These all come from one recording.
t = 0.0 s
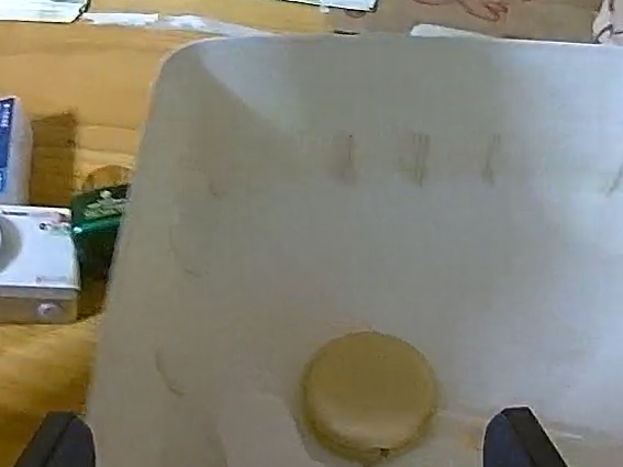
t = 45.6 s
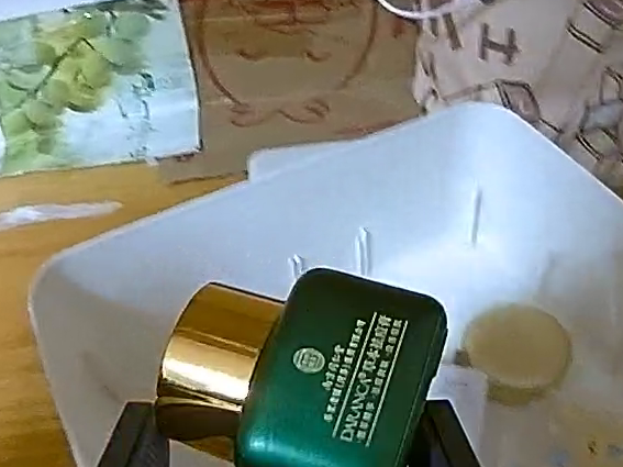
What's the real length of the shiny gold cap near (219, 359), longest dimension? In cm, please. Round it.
3 cm.
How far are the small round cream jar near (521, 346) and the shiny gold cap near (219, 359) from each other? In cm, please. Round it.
24 cm.
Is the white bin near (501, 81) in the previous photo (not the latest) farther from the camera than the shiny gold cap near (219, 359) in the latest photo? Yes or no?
Yes.
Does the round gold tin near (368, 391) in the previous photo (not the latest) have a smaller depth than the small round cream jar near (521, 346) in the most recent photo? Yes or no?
Yes.
